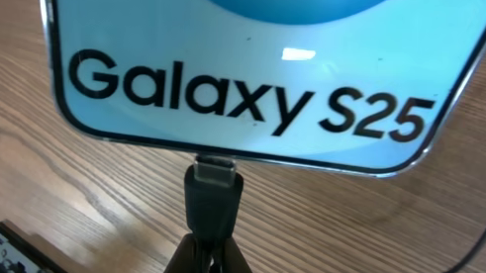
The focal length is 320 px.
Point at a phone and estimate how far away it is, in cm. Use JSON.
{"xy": [292, 58], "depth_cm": 5.2}
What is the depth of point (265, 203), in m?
0.333
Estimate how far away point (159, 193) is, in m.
0.381
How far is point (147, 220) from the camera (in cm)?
38.4
